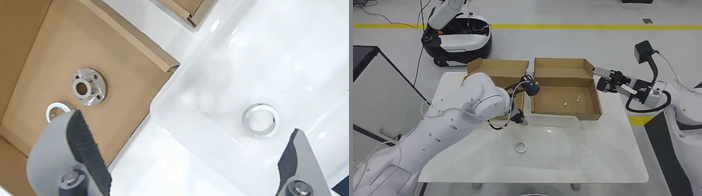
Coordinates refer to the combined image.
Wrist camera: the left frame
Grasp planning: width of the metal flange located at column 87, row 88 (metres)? 0.049 m
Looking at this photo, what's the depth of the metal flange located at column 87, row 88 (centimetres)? 30.2 cm
